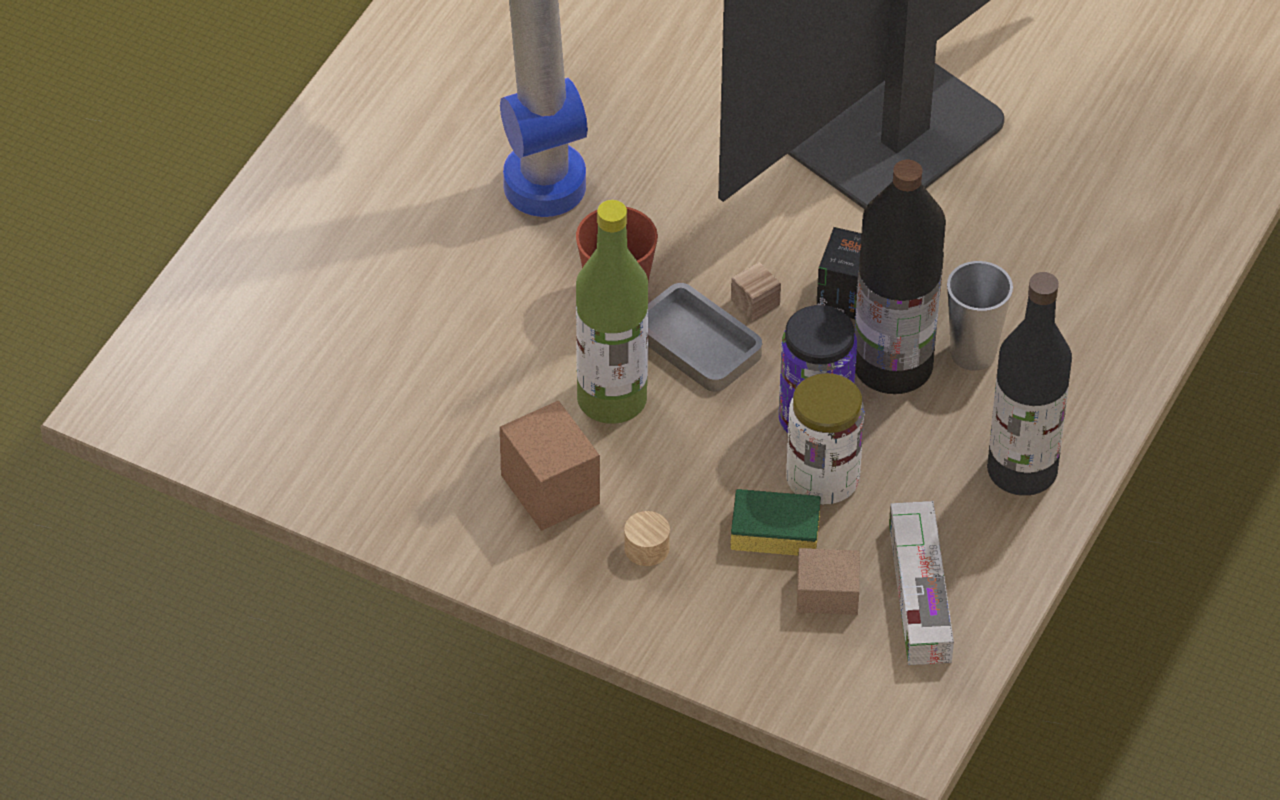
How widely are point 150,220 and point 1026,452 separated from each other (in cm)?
169.8

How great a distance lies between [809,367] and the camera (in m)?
4.65

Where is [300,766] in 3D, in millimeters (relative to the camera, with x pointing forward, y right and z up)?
(5374, -412, -445)

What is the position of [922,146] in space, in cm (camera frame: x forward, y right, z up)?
(501.0, 32.0, 28.7)

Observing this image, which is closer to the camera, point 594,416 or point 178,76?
point 594,416

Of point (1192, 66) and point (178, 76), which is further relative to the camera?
point (178, 76)

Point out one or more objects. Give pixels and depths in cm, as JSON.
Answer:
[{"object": "bottle", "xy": [899, 284], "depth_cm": 465.2}, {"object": "sponge", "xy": [774, 522], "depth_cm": 463.7}]

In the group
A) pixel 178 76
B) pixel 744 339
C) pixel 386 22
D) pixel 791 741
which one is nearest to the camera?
pixel 791 741

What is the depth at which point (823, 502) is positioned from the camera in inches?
184.44

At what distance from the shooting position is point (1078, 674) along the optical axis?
5.47 metres

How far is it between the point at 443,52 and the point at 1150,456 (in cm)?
115.5

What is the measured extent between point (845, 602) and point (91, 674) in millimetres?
1254

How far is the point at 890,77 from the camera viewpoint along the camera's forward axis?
16.156 ft

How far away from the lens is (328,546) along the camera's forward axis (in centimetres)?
465.6

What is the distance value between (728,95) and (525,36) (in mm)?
244

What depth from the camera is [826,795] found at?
5351mm

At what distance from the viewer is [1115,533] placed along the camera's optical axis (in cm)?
560.8

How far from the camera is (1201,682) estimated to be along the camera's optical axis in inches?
215.00
